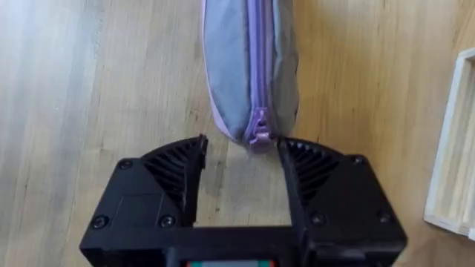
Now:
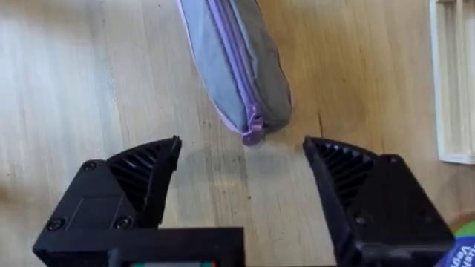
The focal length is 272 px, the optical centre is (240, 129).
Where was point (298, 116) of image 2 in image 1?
[296, 135]
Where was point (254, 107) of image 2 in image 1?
[261, 112]
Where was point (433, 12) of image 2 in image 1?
[458, 69]
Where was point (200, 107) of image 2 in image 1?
[192, 93]
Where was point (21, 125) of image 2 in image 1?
out of view
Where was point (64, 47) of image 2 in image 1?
out of view
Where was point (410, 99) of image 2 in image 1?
[412, 149]
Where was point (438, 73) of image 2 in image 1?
[446, 131]
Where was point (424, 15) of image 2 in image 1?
[448, 68]
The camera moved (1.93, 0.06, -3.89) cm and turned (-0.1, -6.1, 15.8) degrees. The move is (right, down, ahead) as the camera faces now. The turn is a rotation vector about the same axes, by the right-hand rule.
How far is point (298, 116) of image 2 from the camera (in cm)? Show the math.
In image 1: (296, 135)
Lens distortion: small
Corrected for the turn = (296, 135) rotated by (0.1, 6.1, -15.8) degrees = (326, 115)
Shift in x = 326 - 298 = 28 px
Pixels from centre = 326 - 240 = 86 px
Depth = (focal length * move right - pixels from centre * move ahead) / shift = (272 * 1.93 - 86 * (-3.89)) / 28 = (524.96 - (-334.54)) / 28 = 859.5 / 28 = 30.7 cm
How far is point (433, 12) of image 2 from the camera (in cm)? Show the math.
In image 1: (458, 69)
Lens distortion: small
Corrected for the turn = (458, 69) rotated by (0.1, 6.1, -15.8) degrees = (482, -4)
Shift in x = 482 - 433 = 49 px
Pixels from centre = 482 - 240 = 242 px
Depth = (focal length * move right - pixels from centre * move ahead) / shift = (272 * 1.93 - 242 * (-3.89)) / 49 = (524.96 - (-941.38)) / 49 = 1466.34 / 49 = 29.9 cm
